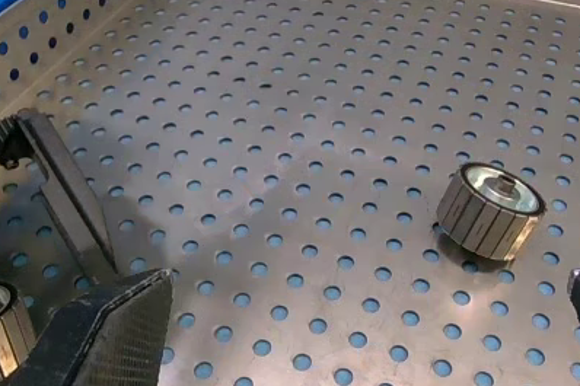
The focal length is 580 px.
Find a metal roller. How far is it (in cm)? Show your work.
Location: (490, 210)
Endpoints: (446, 190), (531, 233)
Span in the image = √((531 - 446)² + (233 - 190)²) = 95 px
True span ≈ 3.6 cm
Distance = focal length · true span / span in the image = 580 · 3.6 / 95 = 22.0 cm
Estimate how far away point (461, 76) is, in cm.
30.9
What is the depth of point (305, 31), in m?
0.33
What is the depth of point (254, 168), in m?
0.27
